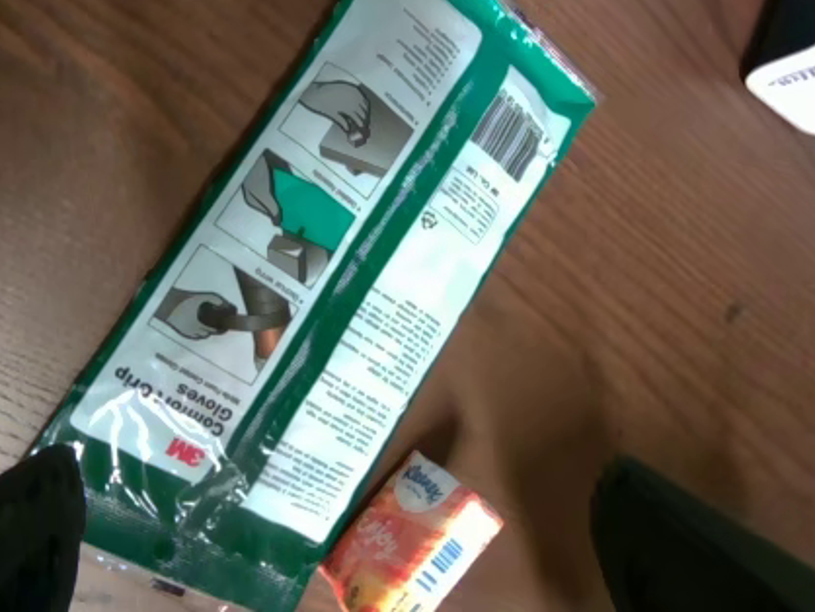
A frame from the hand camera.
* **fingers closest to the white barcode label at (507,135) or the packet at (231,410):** the packet
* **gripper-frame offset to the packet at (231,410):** left: 4.6 cm; down: 10.0 cm; forward: 14.0 cm
